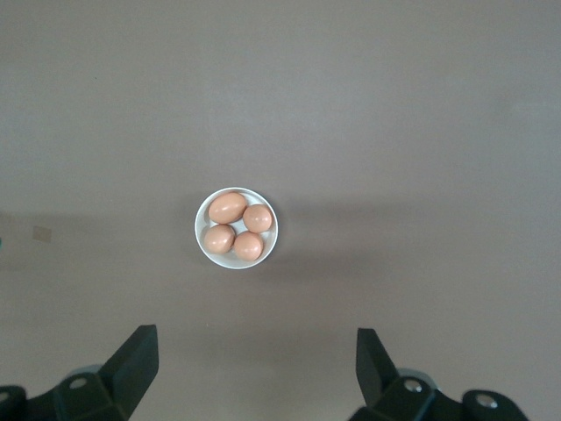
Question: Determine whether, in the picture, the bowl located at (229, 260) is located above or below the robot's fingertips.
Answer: above

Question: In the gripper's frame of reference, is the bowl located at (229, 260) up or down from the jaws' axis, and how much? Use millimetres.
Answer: 51 mm down

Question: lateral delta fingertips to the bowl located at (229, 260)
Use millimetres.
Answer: 65 mm left

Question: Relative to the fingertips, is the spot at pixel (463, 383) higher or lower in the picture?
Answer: lower

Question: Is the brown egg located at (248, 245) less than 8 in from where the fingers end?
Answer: no

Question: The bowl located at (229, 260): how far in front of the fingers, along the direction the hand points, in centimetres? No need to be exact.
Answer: 33 cm

